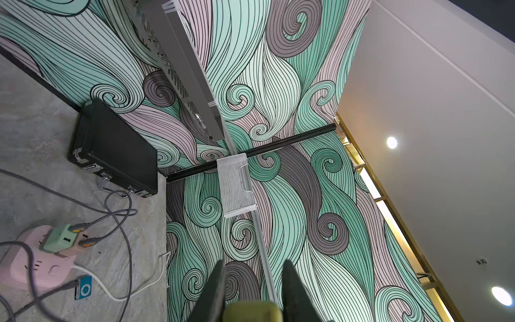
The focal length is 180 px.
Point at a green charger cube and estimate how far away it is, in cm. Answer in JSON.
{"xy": [59, 240], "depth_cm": 34.2}
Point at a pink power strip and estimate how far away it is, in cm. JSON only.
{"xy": [52, 267], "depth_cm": 35.3}
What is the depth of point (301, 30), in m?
0.551
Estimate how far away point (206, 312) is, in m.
0.063
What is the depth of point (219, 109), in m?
0.715
